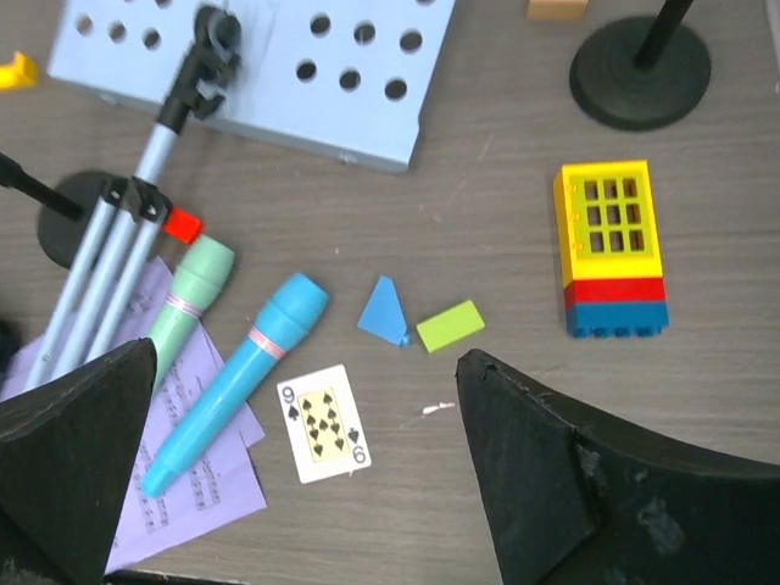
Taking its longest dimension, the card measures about 9 cm.
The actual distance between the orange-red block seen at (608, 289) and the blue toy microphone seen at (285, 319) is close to 25 cm.
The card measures 6 cm across.
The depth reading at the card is 46 cm.
